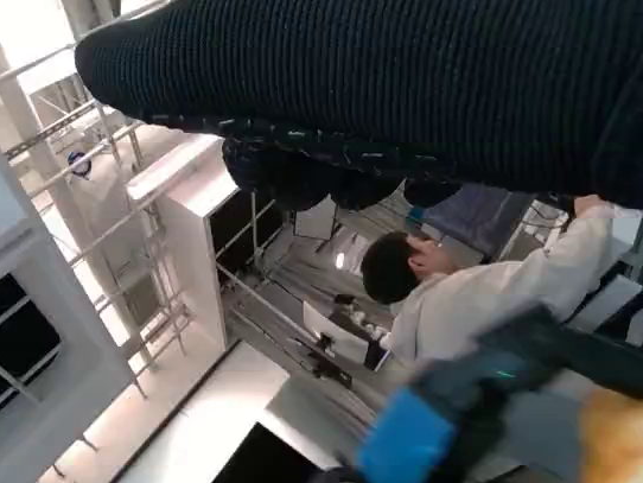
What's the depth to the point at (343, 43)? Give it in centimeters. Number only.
7.7

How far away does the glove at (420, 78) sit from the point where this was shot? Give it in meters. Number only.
0.075

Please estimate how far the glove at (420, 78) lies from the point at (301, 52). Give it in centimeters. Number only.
2.0

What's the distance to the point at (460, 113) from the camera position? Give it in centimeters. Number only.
7.6

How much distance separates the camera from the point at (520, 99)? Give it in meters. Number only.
0.072

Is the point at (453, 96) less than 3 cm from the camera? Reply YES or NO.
NO.

